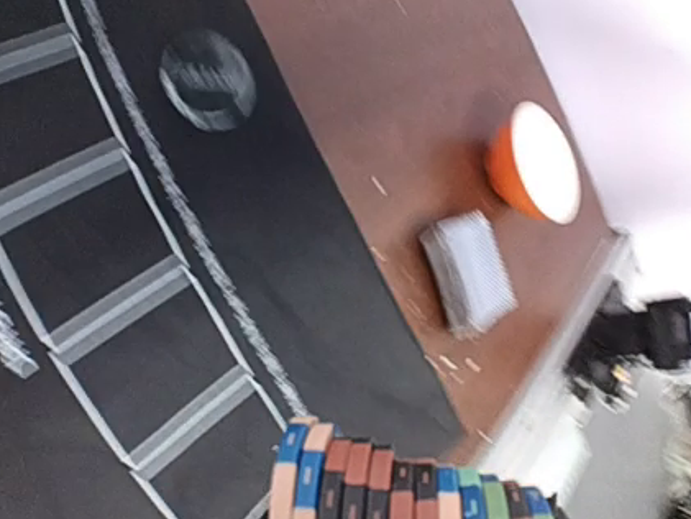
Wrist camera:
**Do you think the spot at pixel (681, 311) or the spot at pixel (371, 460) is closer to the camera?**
the spot at pixel (371, 460)

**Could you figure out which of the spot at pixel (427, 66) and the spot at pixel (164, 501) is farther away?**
the spot at pixel (427, 66)

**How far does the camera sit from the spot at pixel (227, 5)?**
about 0.361 m

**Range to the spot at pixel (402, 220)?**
about 0.449 m

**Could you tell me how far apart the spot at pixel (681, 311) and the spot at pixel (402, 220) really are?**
about 0.341 m

